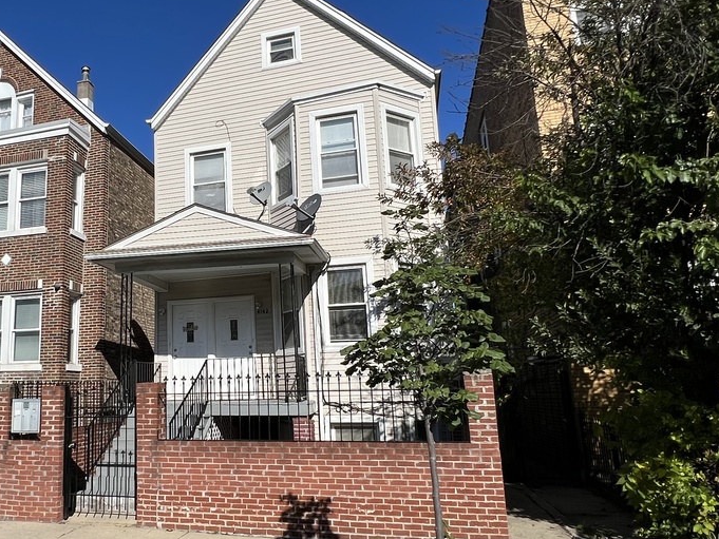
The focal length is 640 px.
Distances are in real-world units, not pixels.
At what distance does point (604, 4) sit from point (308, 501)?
7.25 meters

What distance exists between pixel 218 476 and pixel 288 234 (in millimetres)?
5414

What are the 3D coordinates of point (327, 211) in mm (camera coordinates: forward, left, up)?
(14393, 830, 1289)

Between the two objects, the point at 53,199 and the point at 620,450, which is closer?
the point at 620,450

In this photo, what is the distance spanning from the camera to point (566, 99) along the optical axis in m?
9.75

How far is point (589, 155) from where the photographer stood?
836 centimetres

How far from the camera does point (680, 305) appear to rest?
806cm

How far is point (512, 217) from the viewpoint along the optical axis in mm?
8768

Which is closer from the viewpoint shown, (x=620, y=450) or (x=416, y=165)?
(x=620, y=450)

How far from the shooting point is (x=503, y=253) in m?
10.2

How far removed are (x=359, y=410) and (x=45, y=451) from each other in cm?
465

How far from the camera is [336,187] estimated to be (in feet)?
47.8

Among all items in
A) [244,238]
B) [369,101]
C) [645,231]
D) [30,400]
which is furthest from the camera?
[369,101]

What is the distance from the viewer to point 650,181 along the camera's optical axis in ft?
25.0

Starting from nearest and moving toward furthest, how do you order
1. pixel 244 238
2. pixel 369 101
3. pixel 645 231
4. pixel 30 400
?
pixel 645 231
pixel 30 400
pixel 244 238
pixel 369 101

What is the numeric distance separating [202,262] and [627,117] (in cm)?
789

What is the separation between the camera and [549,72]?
30.6ft

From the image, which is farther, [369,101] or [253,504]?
[369,101]

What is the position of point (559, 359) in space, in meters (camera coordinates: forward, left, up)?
(12.29, -3.23, -1.55)

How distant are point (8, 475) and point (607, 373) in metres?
10.1

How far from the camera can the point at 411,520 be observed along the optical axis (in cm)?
833

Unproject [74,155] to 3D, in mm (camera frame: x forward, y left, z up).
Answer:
(15694, 7537, 3055)

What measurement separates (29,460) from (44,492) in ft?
1.72
